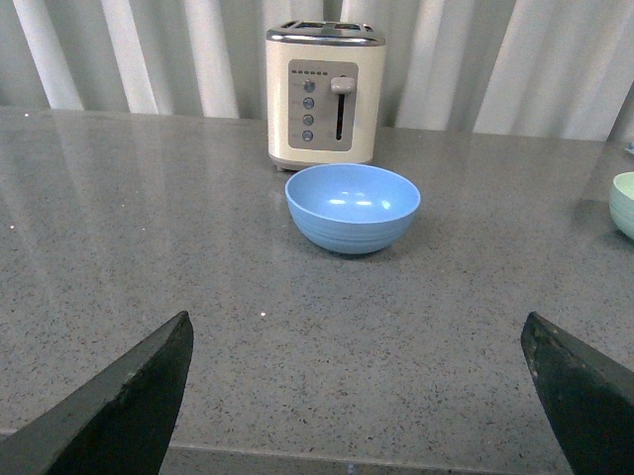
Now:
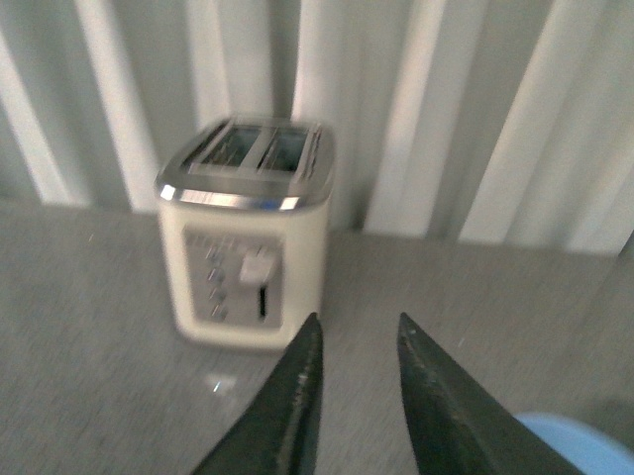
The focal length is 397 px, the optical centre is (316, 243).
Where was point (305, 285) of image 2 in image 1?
[368, 111]
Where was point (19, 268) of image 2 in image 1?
[136, 142]
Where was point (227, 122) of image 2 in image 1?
[296, 21]
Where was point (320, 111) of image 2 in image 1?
[363, 18]
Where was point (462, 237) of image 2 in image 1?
[475, 130]
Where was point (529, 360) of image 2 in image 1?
[528, 186]
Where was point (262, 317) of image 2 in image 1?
[338, 139]
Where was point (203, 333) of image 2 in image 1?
[293, 155]
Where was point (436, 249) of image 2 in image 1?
[455, 138]
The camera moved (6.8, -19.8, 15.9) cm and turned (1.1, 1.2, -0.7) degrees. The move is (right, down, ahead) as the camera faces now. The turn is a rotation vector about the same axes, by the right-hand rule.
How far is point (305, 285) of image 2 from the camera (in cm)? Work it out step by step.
Match in image 1: (368, 111)
Lens distortion: small
Corrected for the turn = (368, 111) rotated by (-1.1, -1.2, 0.7) degrees = (361, 120)
Shift in y = 120 - 285 = -165 px
Pixels from centre = 120 - 243 = -123 px
Depth = (focal length × move down - pixels from centre × move ahead) / shift = (397 × (-19.8) - (-123) × 15.9) / (-165) = (-7860.6 - (-1955.7)) / (-165) = -5904.9 / (-165) = 35.8 cm
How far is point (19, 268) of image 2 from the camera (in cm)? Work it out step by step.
Match in image 1: (136, 142)
Lens distortion: small
Corrected for the turn = (136, 142) rotated by (-1.1, -1.2, 0.7) degrees = (128, 147)
Shift in y = 147 - 268 = -121 px
Pixels from centre = 147 - 243 = -96 px
Depth = (focal length × move down - pixels from centre × move ahead) / shift = (397 × (-19.8) - (-96) × 15.9) / (-121) = (-7860.6 - (-1526.4)) / (-121) = -6334.2 / (-121) = 52.3 cm
